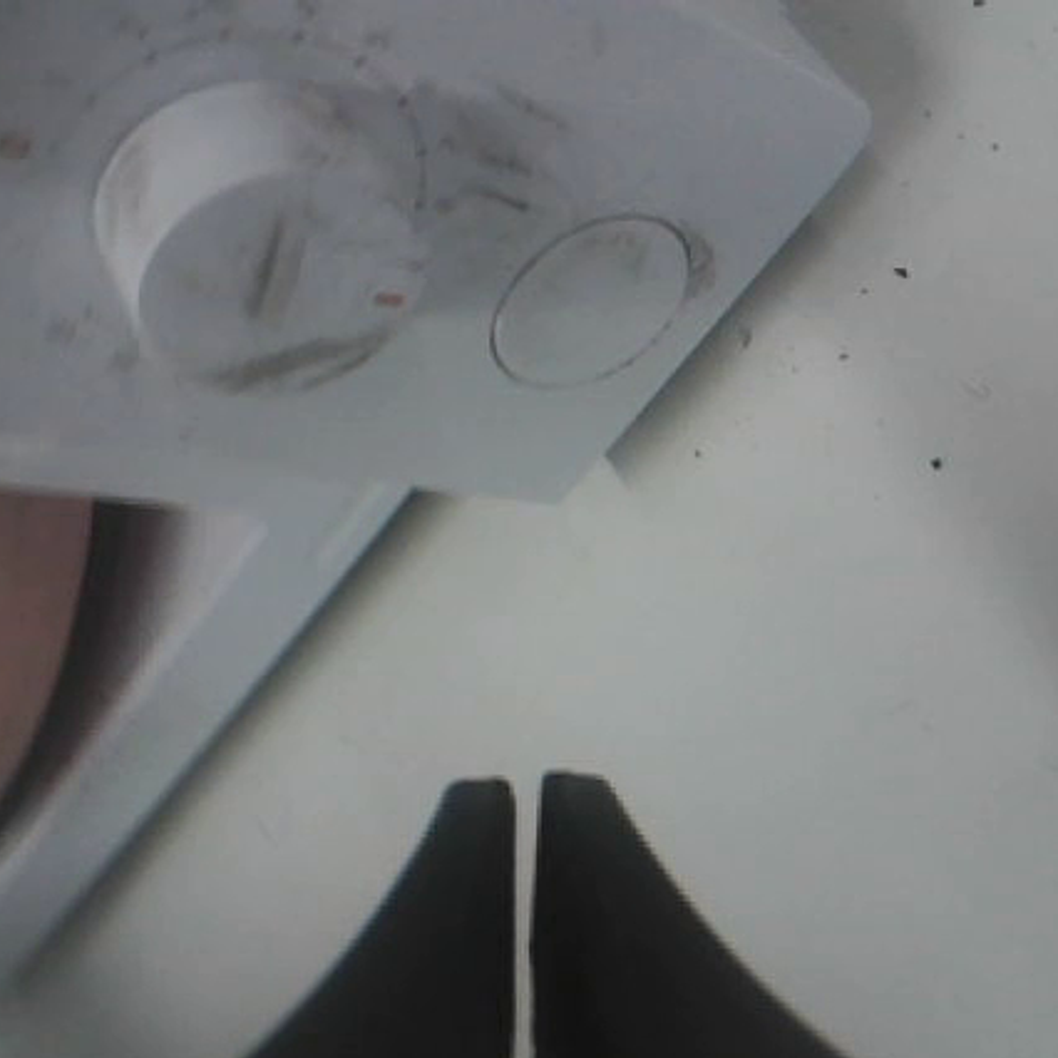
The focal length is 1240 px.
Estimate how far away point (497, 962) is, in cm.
8.5
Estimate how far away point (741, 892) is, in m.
0.23
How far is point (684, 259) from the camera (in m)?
0.20
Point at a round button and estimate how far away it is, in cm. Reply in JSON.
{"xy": [592, 296], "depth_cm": 19.7}
